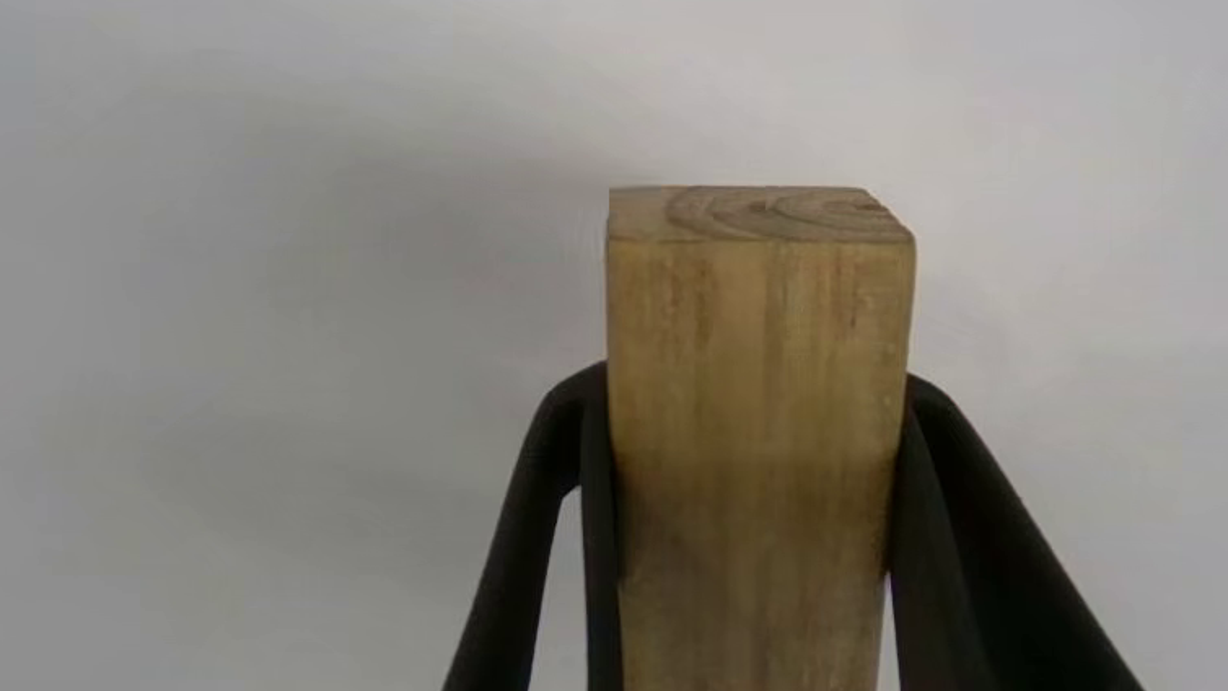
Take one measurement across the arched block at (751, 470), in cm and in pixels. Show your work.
Actual size: about 2.8 cm
Opposite edges: (618, 470), (893, 470)
Apparent size = 893 - 618 = 275 px
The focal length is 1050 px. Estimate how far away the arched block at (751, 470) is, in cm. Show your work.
Depth = focal length * actual size / apparent size = 1050 * 2.8 / 275 = 10.7 cm
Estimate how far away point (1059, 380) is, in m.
0.205
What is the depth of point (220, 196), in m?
0.170
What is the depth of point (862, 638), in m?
0.116
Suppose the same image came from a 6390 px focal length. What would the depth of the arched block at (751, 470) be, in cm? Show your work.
Depth = focal length * actual size / apparent size = 6390 * 2.8 / 275 = 65.1 cm
